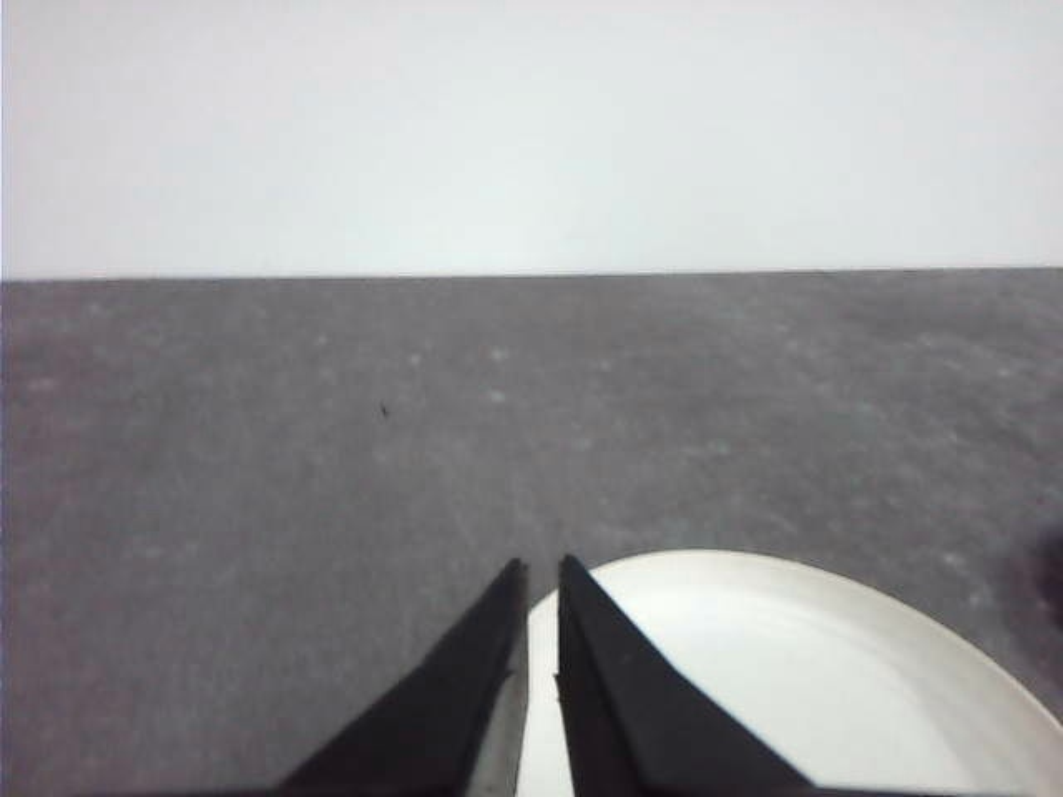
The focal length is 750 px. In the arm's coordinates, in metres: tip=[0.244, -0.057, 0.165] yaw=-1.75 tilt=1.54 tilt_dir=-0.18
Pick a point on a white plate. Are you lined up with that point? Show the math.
White plate: at (847, 679)
Spot straight below the gripper: below the picture
Error right in the picture ≈ 0.124 m
Error up in the picture ≈ 0.133 m
Picture right, in the arm's axes = (cos(yaw), sin(yaw)) = (cos(-1.75), sin(-1.75)) = (-0.178, -0.984)
Picture up, in the arm's axes = (-sin(yaw), cos(yaw)) = (0.984, -0.178)
Move = error right × picture right + error up × picture up = 0.124 × (-0.178, -0.984) + 0.133 × (0.984, -0.178) = (0.109, -0.146) m
Goal = tip + move = (0.244, -0.057) + (0.109, -0.146) = (0.353, -0.203) m
Distance to move = √(0.109² + (-0.146)²) = 0.182 m
Lined up (within 0.02 m)? 0.182 ≥ 0.02, so no
